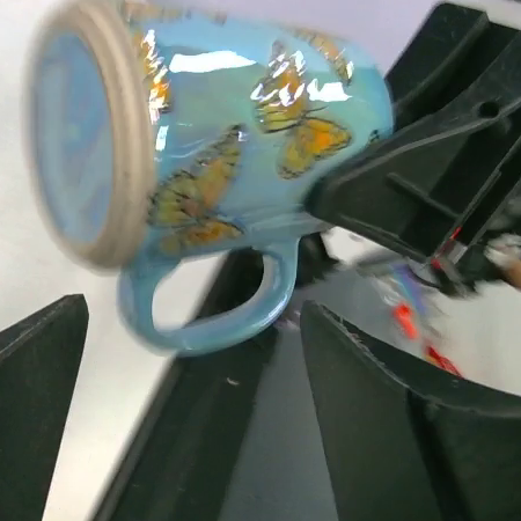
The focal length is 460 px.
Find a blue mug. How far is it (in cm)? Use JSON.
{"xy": [186, 129], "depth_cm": 12.0}
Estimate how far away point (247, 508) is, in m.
0.570
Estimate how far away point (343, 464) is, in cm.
10.3
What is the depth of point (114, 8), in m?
0.119
